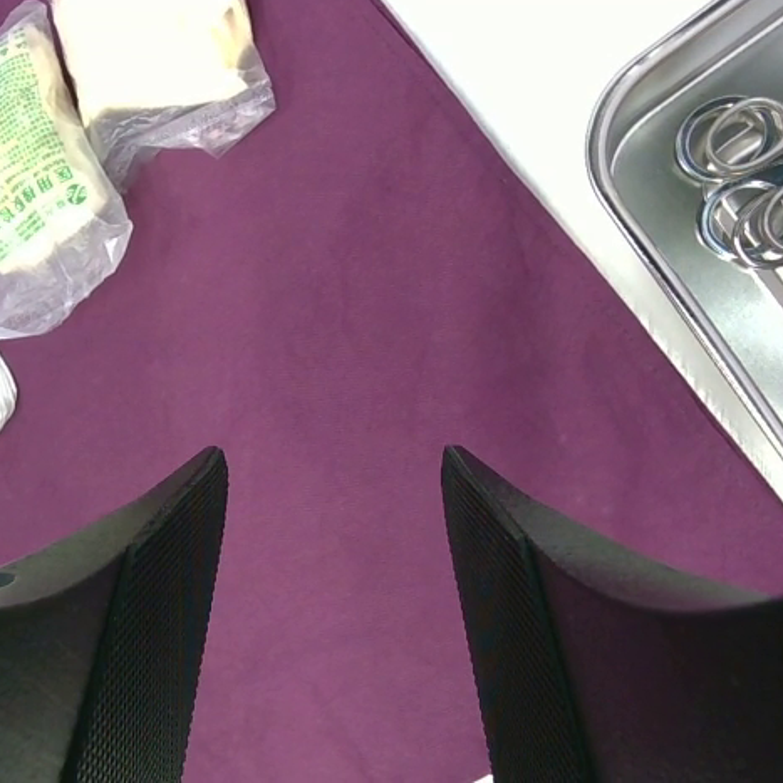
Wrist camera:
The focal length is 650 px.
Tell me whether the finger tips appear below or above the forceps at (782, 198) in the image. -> below
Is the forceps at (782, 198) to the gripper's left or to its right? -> right
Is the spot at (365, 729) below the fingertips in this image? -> yes
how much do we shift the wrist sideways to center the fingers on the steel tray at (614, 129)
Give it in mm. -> right 87 mm
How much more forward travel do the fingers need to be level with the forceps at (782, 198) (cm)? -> roughly 9.0 cm
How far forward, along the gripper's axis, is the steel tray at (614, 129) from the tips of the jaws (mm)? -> roughly 108 mm
